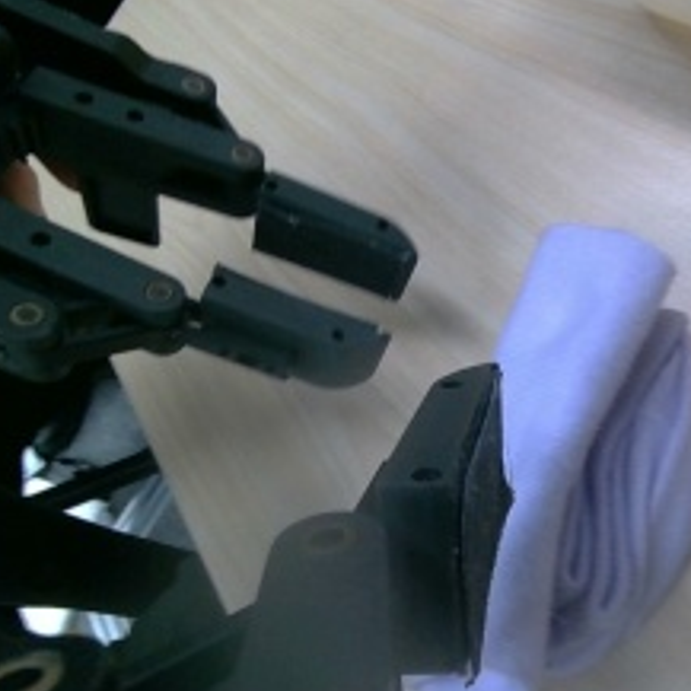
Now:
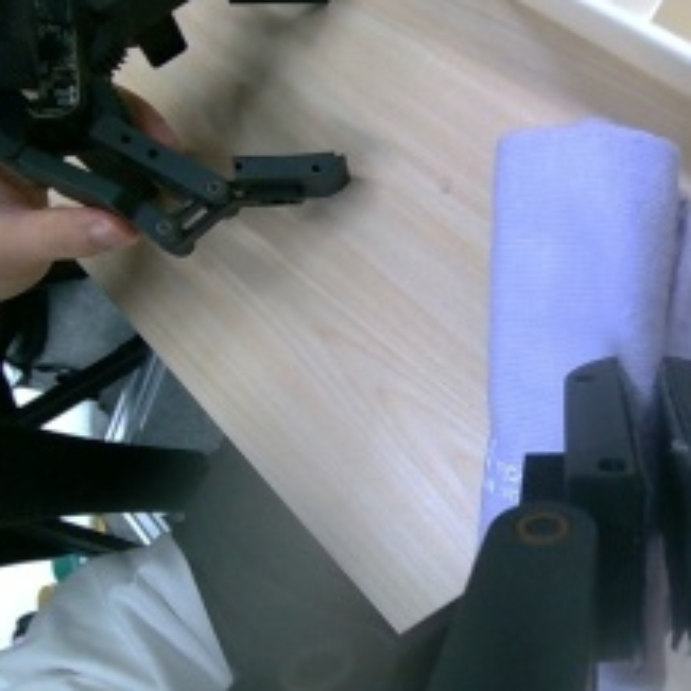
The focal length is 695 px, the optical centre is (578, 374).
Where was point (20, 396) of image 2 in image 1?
[31, 486]
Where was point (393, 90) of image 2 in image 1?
[496, 131]
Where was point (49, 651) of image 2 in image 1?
out of view
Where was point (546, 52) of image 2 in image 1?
out of view
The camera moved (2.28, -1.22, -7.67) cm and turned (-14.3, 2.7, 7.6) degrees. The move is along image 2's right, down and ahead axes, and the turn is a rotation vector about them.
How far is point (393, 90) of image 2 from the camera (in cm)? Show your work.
Match in image 1: (496, 131)
Lens distortion: small
With the camera's turn undone = (496, 131) rotated by (14.3, -2.7, -7.6) degrees = (401, -72)
Shift in y = -72 - 90 = -162 px
Pixels from centre = -72 - 374 = -446 px
Depth = (focal length · move down - pixels from centre · move ahead) / shift = (695 · (-1.22) - (-446) · (-7.67)) / (-162) = (-847.9 - 3420.82) / (-162) = -4268.72 / (-162) = 26.4 cm
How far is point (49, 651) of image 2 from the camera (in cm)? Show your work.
Match in image 1: out of view, so can't triangulate
Estimated depth ≈ 38.3 cm
